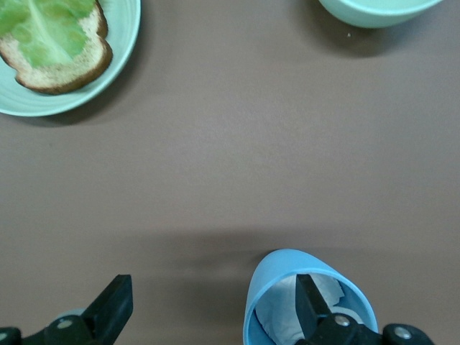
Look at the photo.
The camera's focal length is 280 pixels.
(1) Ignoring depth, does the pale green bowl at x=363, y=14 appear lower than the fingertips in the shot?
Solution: No.
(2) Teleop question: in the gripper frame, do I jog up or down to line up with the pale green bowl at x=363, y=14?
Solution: Move up.
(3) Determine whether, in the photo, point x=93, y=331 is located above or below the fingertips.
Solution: Point x=93, y=331 appears below the fingertips in the photo.
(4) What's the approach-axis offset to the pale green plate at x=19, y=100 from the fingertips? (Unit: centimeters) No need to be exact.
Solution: 11 centimeters ahead.
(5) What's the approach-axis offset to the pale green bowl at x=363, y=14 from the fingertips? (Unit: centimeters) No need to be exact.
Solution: 6 centimeters ahead.
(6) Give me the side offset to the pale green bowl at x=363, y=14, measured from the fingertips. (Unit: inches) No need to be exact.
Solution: Just about 4 inches right.
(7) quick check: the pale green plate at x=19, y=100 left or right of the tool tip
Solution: Left, that's it.
